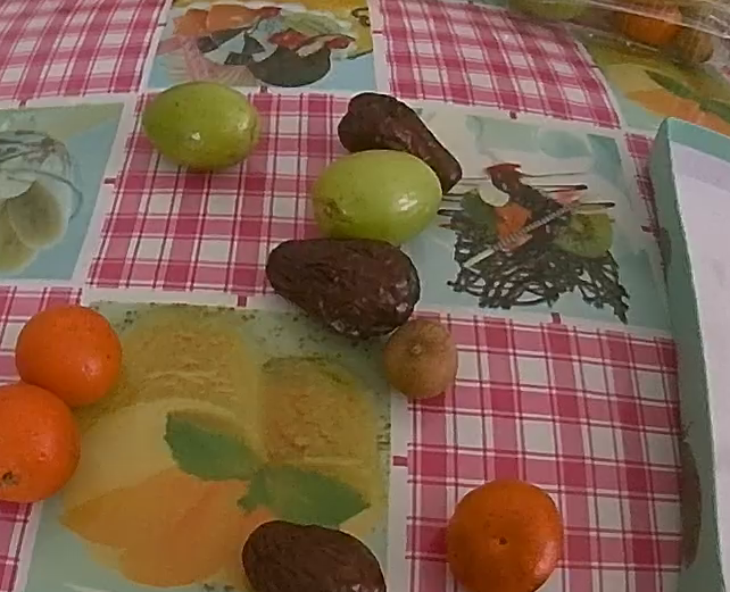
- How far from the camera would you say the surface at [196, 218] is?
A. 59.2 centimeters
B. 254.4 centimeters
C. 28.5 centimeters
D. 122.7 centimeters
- C
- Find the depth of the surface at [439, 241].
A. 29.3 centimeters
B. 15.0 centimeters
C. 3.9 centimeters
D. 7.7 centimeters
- A
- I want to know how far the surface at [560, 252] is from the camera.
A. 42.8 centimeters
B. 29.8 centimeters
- B
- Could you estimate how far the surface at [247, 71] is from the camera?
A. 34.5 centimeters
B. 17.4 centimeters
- A
